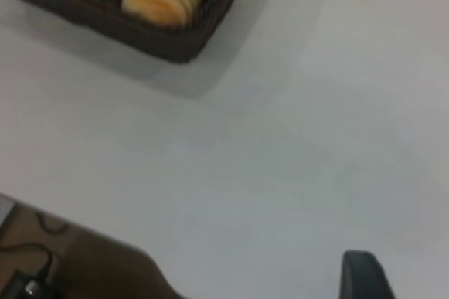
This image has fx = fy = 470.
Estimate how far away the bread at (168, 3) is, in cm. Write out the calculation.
Physical size ≈ 7.3 cm
Edges: (121, 3), (200, 3)
Size in pixels = 200 − 121 = 79 px
Depth = focal length × physical size ÷ size in pixels = 470 × 7.3 ÷ 79 = 43.4 cm
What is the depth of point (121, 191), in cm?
45.0
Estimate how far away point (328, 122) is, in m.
0.484
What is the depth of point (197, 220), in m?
0.438
